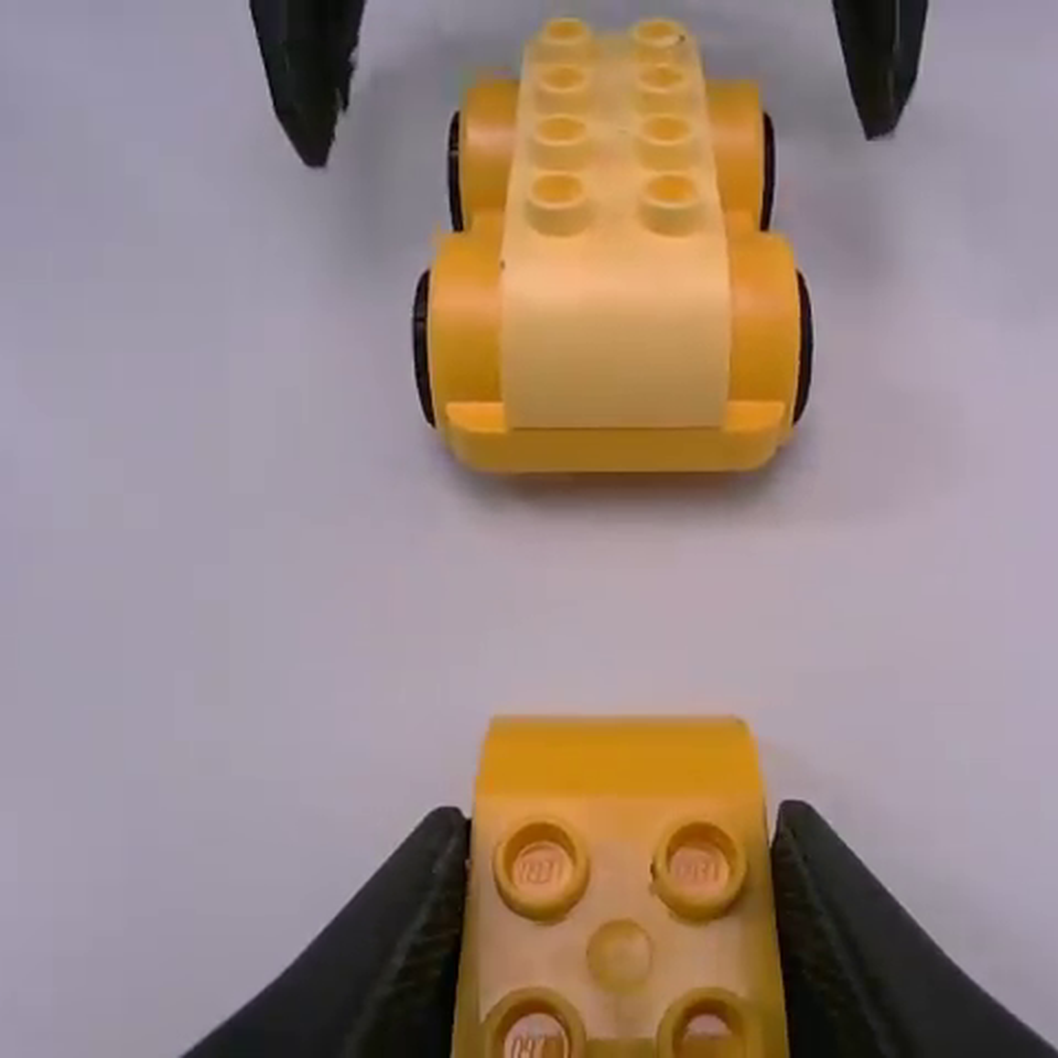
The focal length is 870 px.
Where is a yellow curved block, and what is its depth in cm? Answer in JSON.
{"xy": [620, 902], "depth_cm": 8.5}
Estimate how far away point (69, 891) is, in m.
0.108
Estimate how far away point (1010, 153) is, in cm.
20.4
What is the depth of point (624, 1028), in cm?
7.9
